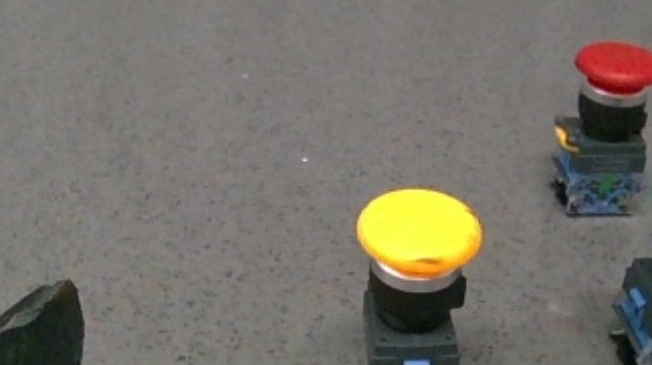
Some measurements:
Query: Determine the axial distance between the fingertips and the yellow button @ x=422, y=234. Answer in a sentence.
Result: The forward distance from the fingertips along the approach axis to the yellow button @ x=422, y=234 is 11.7 cm.
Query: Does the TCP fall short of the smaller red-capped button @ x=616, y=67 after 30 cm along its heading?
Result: Nope
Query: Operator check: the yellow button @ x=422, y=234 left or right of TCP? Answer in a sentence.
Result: For alignment with the yellow button @ x=422, y=234, the direction of travel is right.
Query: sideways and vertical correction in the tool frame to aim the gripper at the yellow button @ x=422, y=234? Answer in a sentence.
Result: To line the gripper up with the yellow button @ x=422, y=234 in its own frame, it should move 1.9 cm right and 8.2 cm down.
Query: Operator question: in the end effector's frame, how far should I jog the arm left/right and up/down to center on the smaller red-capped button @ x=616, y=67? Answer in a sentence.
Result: Aligning the claw with the smaller red-capped button @ x=616, y=67 in the gripper's frame takes 11.5 cm right and 8.3 cm down.
